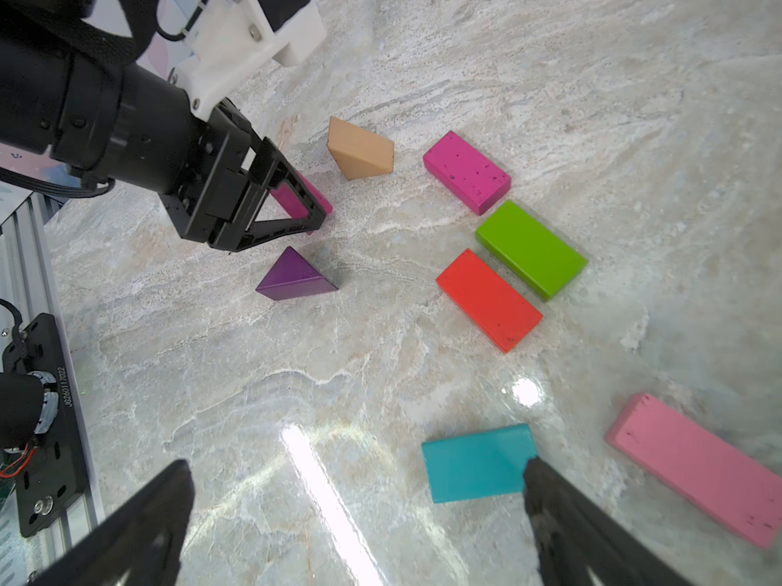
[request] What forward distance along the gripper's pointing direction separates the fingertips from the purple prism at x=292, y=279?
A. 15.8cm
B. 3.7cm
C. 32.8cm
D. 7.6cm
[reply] A. 15.8cm
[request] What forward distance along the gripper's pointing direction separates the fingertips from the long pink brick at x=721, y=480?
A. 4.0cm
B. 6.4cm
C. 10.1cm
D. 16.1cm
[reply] A. 4.0cm
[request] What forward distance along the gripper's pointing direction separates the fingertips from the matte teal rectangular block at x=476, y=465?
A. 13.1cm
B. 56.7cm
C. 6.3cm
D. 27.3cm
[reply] C. 6.3cm
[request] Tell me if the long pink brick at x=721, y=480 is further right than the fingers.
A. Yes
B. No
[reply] A. Yes
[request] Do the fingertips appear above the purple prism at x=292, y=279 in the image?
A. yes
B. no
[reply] B. no
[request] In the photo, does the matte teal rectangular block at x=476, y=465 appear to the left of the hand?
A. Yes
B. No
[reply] B. No
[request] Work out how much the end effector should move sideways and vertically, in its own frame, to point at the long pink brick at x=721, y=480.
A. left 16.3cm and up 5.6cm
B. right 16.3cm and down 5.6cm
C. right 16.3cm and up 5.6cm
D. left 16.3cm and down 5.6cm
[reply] B. right 16.3cm and down 5.6cm
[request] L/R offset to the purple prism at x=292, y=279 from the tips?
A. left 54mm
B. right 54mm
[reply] A. left 54mm
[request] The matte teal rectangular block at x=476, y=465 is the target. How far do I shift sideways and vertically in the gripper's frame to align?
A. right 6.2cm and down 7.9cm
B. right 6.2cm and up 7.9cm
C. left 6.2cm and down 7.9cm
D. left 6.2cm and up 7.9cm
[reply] A. right 6.2cm and down 7.9cm
